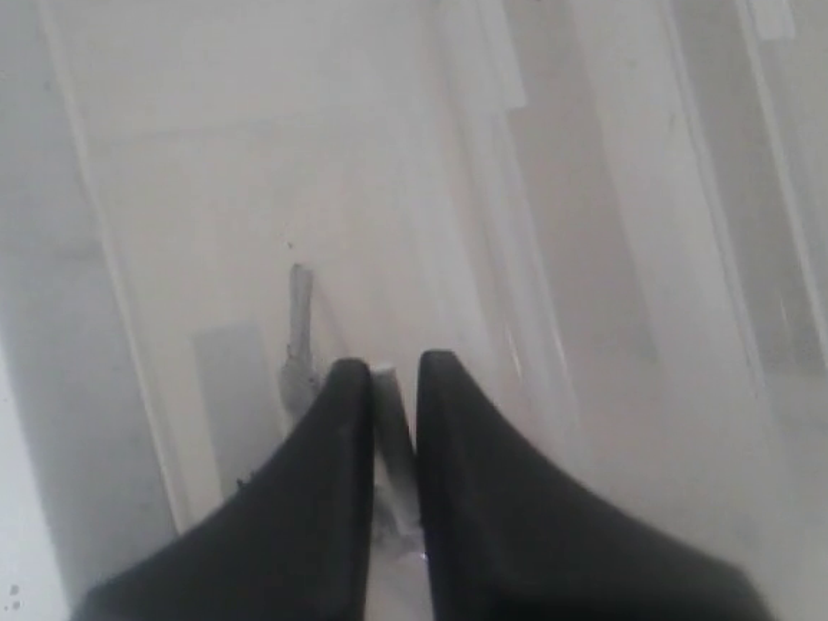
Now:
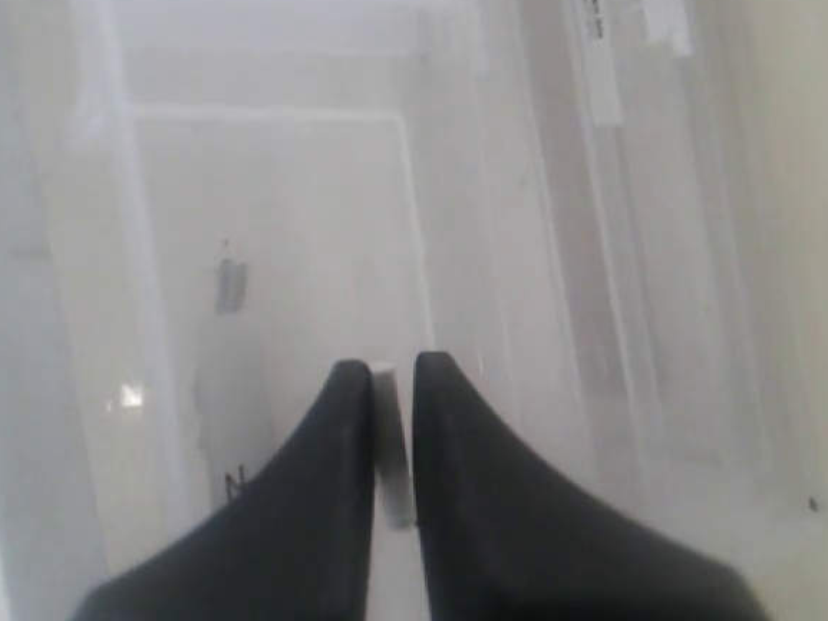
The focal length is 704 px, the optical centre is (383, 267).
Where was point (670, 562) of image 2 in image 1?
on the gripper
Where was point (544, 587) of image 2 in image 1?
on the gripper
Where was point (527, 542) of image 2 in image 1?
on the gripper
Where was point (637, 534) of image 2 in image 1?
on the gripper
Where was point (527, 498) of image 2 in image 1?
on the gripper
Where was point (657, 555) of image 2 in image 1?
on the gripper
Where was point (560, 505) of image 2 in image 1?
on the gripper
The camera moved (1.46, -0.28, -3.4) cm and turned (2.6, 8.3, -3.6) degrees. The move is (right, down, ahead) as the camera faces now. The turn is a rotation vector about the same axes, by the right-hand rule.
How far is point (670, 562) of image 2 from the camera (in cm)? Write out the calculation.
Match in image 1: it moves with the camera, so can't triangulate
Estimated depth ≈ 6.5 cm
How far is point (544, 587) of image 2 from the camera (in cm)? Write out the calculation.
Match in image 1: it moves with the camera, so can't triangulate
Estimated depth ≈ 6.0 cm
